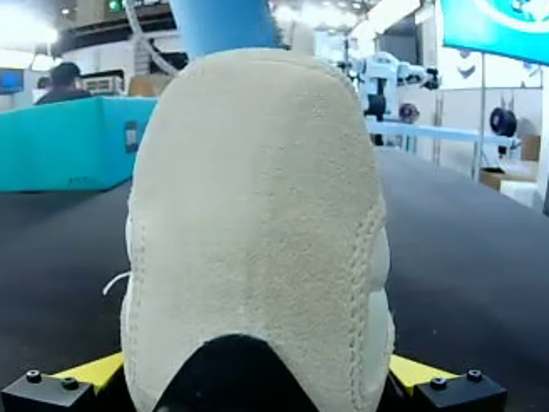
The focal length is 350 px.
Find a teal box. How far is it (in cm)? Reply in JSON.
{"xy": [71, 144], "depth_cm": 47.2}
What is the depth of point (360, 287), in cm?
7.1
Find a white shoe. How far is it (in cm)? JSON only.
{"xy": [256, 211], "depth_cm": 7.2}
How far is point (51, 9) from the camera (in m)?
4.713
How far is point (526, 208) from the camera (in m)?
0.422
